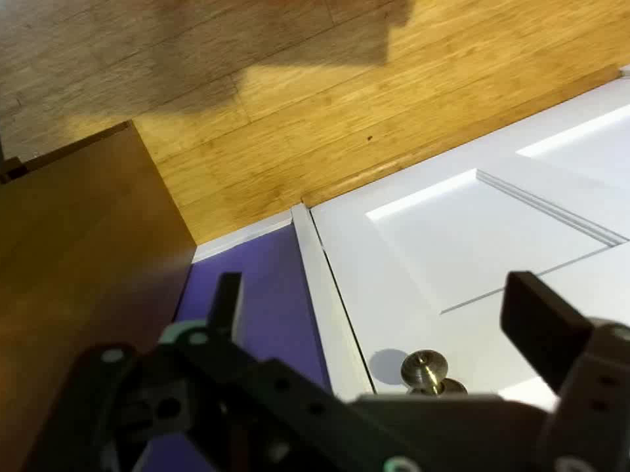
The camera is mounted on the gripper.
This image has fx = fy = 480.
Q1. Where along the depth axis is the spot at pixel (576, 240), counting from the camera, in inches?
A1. Its depth is about 31.7 inches.

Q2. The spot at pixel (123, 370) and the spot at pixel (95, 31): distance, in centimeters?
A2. About 140.9 centimeters, straight-line.

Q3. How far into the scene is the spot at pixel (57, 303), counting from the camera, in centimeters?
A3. The depth is 65.7 centimeters.

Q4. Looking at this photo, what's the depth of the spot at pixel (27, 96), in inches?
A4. That's 51.1 inches.

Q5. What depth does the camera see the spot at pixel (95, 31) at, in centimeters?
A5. Maybe 126.1 centimeters.

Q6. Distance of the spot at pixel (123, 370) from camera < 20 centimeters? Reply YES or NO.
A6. YES.

